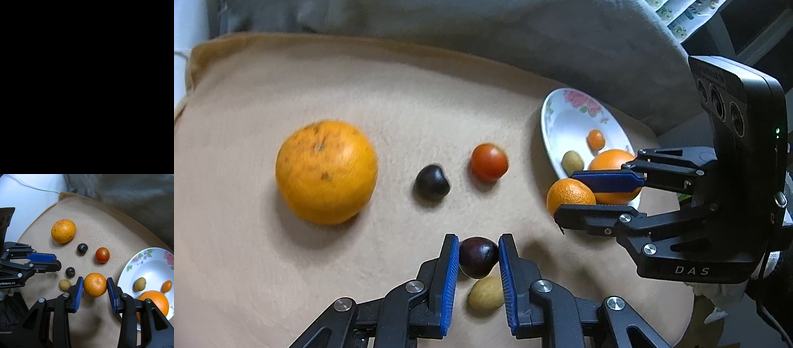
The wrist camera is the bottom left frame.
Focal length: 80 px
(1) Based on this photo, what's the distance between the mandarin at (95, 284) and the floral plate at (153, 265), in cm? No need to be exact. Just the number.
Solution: 14
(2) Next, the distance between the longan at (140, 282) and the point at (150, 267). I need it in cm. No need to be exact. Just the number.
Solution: 5
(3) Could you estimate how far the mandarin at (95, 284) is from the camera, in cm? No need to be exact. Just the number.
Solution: 10
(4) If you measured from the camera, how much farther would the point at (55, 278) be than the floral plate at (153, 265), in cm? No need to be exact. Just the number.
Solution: 6
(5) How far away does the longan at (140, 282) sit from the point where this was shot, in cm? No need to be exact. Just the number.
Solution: 13
